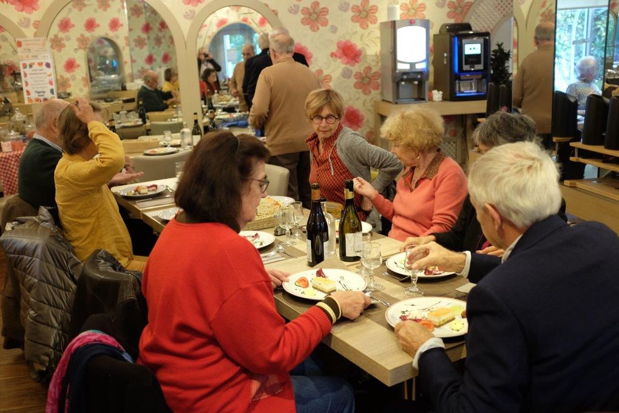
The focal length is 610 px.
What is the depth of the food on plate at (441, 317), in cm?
177.5
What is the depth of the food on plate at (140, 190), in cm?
385.7
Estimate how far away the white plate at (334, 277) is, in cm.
211.4
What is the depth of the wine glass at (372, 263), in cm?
205.9
